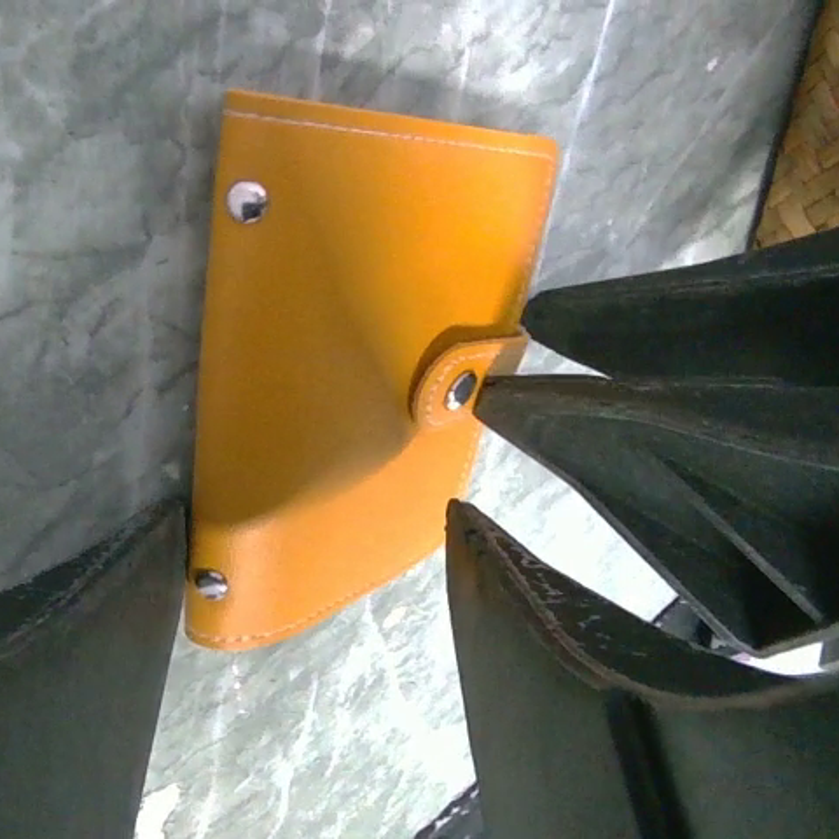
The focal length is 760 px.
Q: Is the orange card holder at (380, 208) to the gripper's left or to its right?
A: From what I can see, right.
